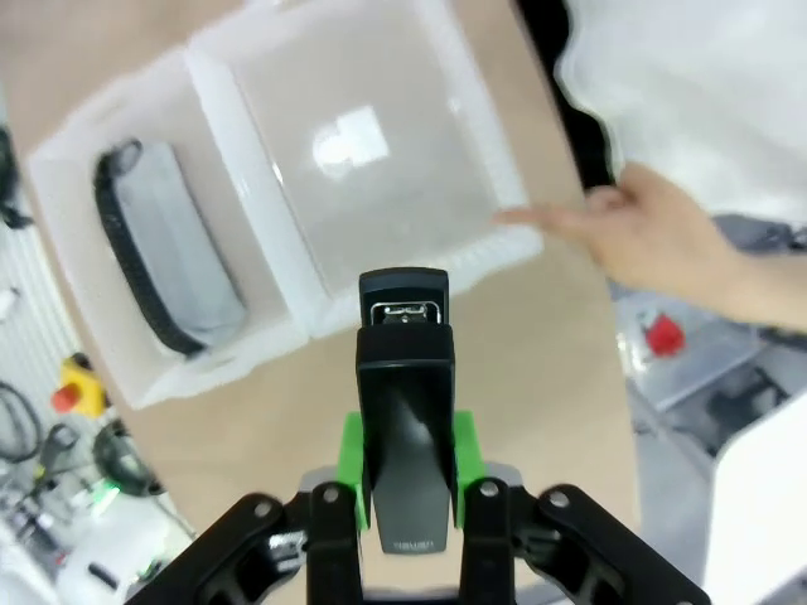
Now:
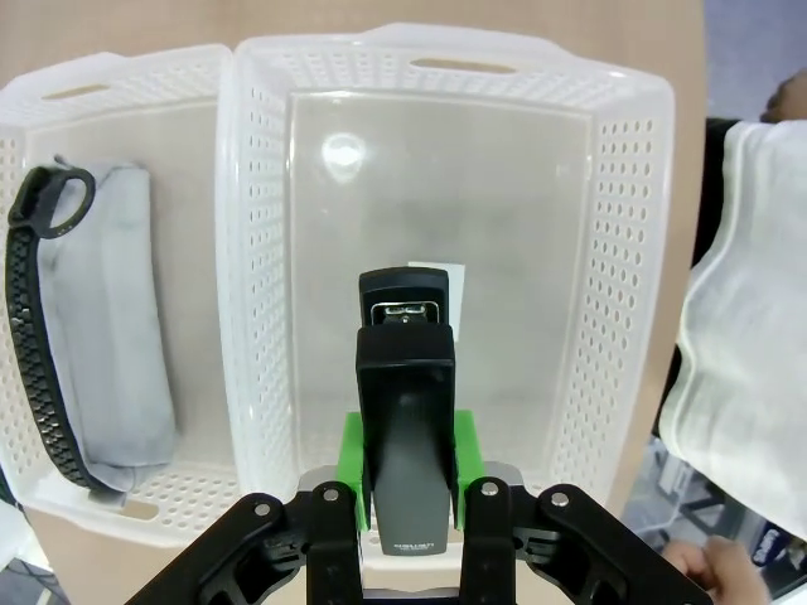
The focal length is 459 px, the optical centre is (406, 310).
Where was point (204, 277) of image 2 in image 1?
[224, 189]
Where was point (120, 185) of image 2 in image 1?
[155, 156]
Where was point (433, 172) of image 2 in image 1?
[329, 68]
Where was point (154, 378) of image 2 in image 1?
[212, 266]
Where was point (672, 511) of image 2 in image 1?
[750, 340]
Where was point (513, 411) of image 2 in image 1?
[452, 191]
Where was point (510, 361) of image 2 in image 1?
[431, 157]
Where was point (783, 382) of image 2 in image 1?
[656, 93]
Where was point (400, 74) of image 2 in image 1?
[282, 24]
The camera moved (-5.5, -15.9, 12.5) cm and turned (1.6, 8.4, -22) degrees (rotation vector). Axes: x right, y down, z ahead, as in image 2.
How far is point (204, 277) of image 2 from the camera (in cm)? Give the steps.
Match in image 1: (224, 189)
Lens distortion: too large to triangulate
Depth ≈ 27.3 cm
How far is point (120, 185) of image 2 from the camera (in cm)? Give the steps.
Match in image 1: (155, 156)
Lens distortion: too large to triangulate
Depth ≈ 23.3 cm
